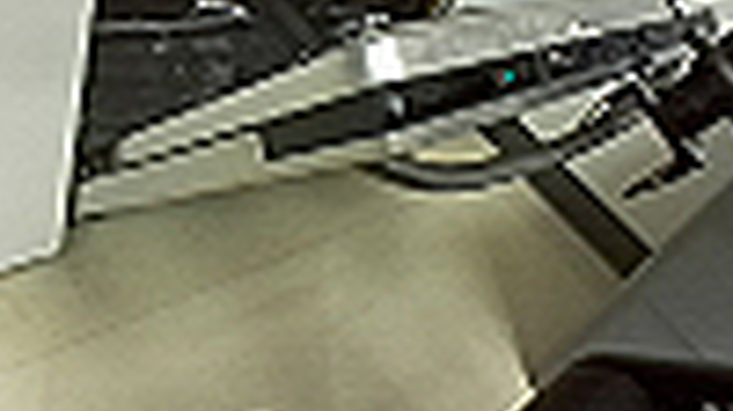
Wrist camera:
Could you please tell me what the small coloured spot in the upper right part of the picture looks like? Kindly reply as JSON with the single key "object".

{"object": "small green light"}

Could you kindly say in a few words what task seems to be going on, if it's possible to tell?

Unclear; no task is evident

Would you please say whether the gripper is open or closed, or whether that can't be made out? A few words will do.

Can't be made out

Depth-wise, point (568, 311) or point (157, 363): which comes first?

point (157, 363)

